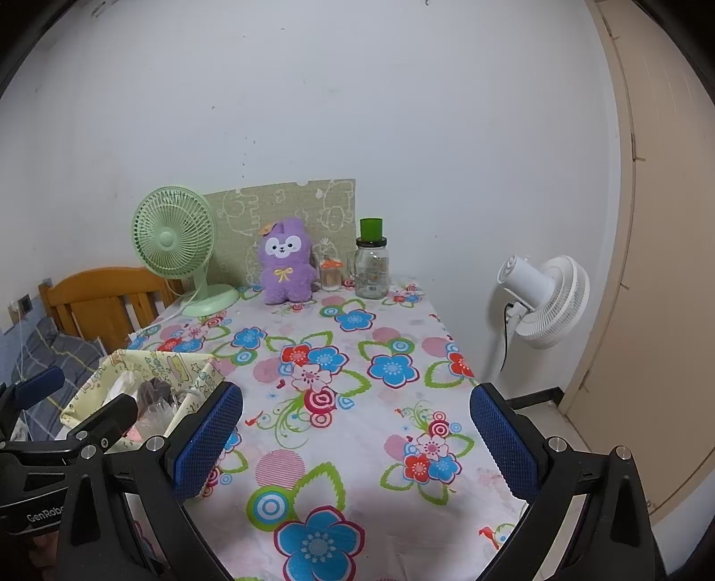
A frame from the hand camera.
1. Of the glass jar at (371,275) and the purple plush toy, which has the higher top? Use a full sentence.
Of the glass jar at (371,275) and the purple plush toy, the purple plush toy is taller.
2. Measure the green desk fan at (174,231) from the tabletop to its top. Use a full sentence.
The green desk fan at (174,231) stands 29.9 centimetres high.
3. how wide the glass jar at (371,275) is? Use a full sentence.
The width across the glass jar at (371,275) works out to 7.8 centimetres.
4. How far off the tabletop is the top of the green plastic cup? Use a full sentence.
Measured up from the tabletop, the highest point of the green plastic cup is at 18.2 centimetres.
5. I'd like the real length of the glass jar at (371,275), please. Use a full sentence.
The physical length of the glass jar at (371,275) comes to roughly 13.6 centimetres.
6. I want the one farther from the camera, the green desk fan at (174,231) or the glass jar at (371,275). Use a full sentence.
Of the green desk fan at (174,231) and the glass jar at (371,275), the one sitting further away is the glass jar.
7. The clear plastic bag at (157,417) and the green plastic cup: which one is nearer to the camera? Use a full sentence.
Of the clear plastic bag at (157,417) and the green plastic cup, the one in front from the camera's view is the clear plastic bag.
